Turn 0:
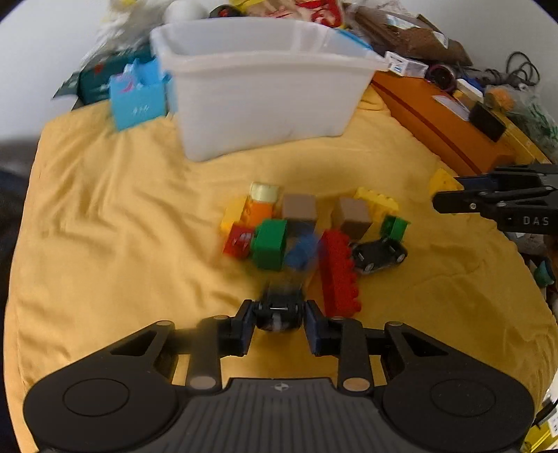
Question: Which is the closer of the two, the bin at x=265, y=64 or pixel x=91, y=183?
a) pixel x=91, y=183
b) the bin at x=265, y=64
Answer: b

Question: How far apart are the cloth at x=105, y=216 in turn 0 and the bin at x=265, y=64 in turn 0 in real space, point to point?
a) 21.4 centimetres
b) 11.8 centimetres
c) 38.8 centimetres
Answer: a

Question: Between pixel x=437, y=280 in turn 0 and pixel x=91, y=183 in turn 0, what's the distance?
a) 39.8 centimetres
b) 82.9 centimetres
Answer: a

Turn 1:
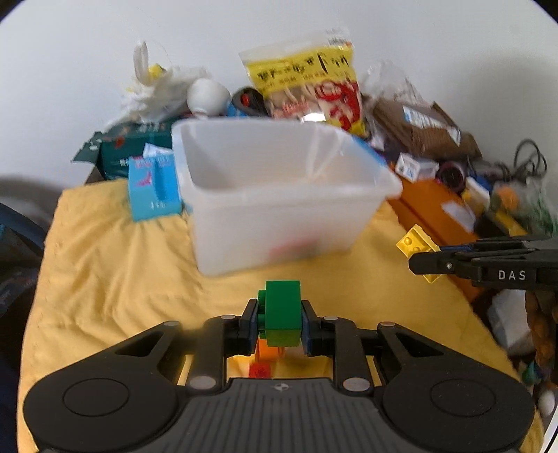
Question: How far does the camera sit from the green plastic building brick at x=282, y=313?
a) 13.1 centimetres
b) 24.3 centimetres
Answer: a

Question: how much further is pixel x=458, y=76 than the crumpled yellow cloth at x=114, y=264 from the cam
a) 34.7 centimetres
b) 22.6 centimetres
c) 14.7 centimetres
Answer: b

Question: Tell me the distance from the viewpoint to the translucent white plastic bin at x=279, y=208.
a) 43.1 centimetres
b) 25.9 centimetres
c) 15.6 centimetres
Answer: b

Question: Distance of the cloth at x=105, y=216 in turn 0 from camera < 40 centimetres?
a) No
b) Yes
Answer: b

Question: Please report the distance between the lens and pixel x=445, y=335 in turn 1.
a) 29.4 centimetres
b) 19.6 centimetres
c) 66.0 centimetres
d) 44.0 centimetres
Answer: a

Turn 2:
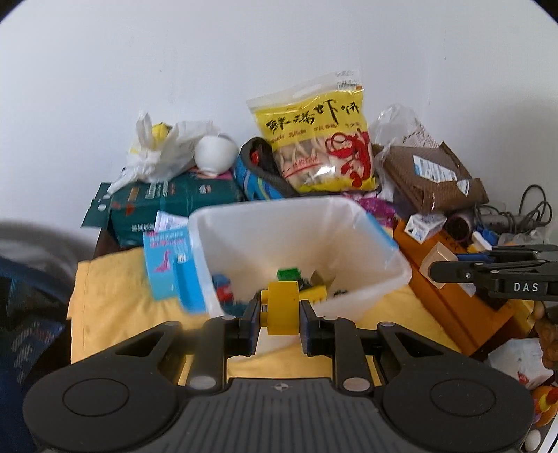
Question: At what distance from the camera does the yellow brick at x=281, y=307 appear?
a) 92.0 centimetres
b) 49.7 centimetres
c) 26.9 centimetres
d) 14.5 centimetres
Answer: d

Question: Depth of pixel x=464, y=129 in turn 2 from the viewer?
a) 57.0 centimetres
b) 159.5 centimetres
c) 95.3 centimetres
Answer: a

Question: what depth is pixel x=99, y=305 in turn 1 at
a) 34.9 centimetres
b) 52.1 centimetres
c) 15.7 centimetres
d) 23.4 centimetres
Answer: d

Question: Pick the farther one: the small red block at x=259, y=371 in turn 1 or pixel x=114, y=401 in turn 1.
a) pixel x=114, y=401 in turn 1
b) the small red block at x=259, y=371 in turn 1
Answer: b

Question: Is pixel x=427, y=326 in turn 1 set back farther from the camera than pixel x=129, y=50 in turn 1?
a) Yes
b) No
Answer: b

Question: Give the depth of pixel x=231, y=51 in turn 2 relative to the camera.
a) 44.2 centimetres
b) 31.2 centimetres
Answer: a

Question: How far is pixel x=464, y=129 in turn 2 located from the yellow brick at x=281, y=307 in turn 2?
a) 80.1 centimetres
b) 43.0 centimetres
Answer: a

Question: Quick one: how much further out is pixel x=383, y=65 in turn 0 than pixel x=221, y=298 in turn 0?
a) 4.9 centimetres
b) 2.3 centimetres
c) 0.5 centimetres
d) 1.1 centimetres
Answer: a

